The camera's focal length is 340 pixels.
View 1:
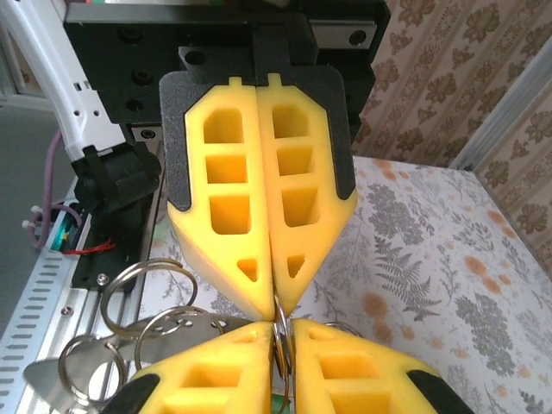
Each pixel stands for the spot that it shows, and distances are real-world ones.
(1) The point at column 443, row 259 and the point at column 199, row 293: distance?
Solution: ~42.1 centimeters
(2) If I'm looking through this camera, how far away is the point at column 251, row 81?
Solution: 9.7 centimeters or so.
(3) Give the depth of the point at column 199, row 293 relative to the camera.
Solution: I'd say 43.7 centimeters.
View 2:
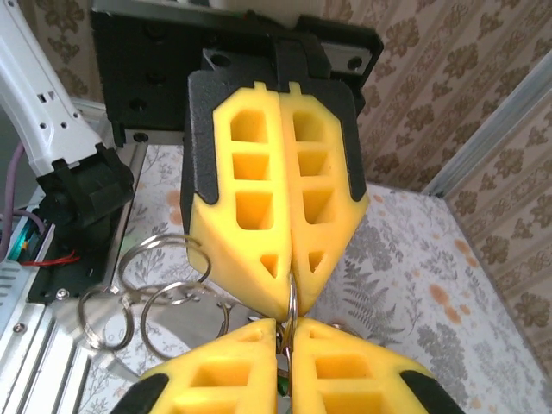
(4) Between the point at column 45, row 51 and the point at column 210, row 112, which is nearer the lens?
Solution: Closer: the point at column 210, row 112
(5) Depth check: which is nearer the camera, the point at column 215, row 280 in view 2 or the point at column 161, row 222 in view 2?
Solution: Looks like the point at column 215, row 280 in view 2.
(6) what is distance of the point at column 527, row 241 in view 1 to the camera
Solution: Maybe 69.9 centimeters.
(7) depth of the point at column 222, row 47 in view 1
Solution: Around 10.2 centimeters.
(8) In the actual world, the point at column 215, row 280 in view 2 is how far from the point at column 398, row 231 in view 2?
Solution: Best guess: 65.4 centimeters.
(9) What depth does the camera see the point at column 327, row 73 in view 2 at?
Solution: About 11.2 centimeters.
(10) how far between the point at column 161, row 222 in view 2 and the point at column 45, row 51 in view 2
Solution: They're about 36.5 centimeters apart.
